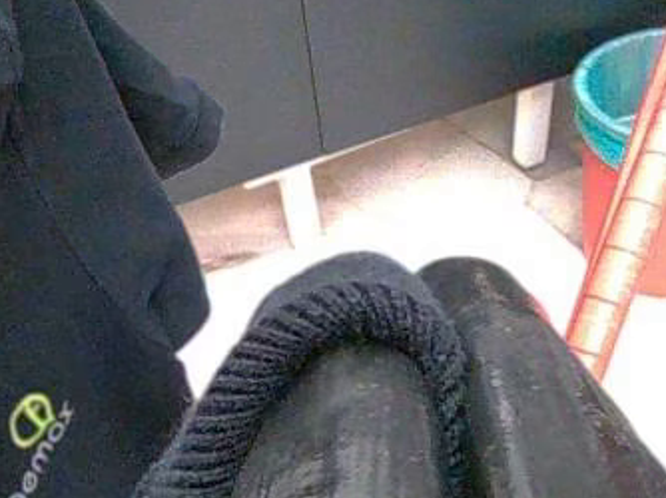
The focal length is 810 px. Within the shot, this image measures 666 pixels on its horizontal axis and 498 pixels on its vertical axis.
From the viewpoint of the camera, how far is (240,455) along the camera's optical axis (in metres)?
0.071

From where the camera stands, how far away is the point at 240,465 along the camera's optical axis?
7.0cm

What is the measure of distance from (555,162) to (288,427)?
131.3 centimetres

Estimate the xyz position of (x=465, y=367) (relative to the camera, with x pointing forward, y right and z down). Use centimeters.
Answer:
(7.2, 1.2, 1.1)

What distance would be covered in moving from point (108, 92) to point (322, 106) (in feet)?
2.236

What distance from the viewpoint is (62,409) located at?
32.4cm

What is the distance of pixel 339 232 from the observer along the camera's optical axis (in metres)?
1.252

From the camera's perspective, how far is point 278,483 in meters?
0.061

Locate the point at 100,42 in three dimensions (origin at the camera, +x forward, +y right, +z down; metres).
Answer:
(0.326, -0.094, -0.083)

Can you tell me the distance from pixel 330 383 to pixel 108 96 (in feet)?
0.910

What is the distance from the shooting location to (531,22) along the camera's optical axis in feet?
3.397

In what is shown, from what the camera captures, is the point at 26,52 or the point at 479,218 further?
the point at 479,218

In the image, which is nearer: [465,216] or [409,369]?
[409,369]

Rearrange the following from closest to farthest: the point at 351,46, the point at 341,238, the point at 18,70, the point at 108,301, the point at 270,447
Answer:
1. the point at 270,447
2. the point at 18,70
3. the point at 108,301
4. the point at 351,46
5. the point at 341,238

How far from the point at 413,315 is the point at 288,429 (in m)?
0.015

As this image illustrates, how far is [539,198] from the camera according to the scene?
1265 millimetres

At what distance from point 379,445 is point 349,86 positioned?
95.0cm

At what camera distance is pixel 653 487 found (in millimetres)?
62

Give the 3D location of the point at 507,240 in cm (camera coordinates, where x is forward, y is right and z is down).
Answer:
(120.5, 25.4, -1.1)

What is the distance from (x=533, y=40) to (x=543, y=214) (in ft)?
0.937

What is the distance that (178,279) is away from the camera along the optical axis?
0.375 m

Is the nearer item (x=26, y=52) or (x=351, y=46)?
(x=26, y=52)

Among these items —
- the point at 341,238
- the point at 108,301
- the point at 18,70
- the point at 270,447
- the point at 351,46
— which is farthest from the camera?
the point at 341,238
